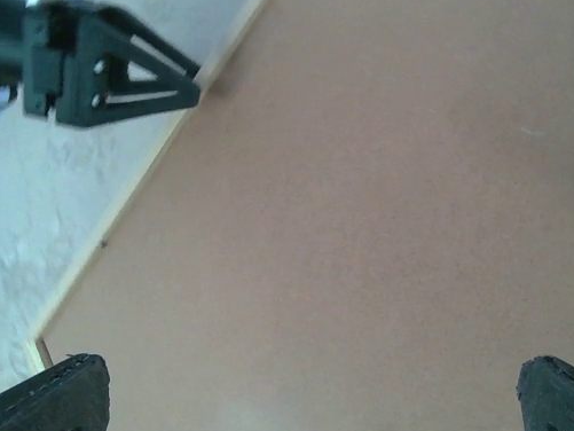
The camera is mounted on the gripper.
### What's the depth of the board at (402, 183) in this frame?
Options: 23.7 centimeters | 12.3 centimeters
23.7 centimeters

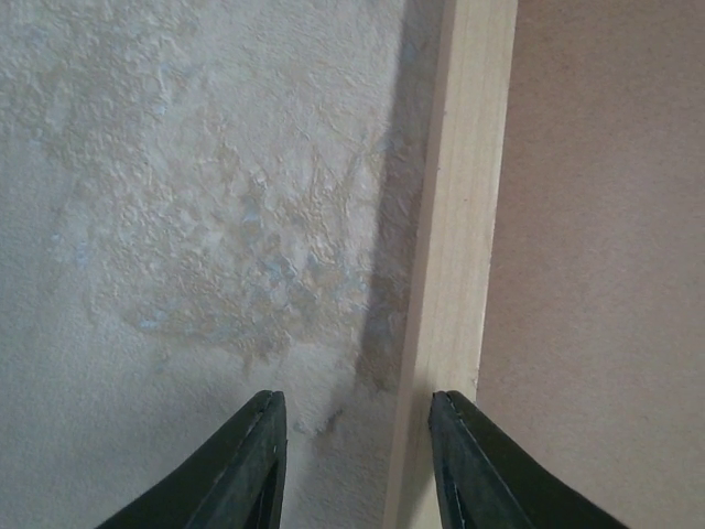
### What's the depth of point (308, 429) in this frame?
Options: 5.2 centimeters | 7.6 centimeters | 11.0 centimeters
11.0 centimeters

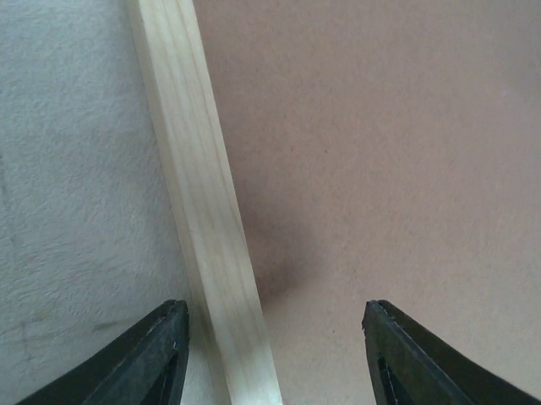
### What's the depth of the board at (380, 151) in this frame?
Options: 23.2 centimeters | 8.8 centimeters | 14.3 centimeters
14.3 centimeters

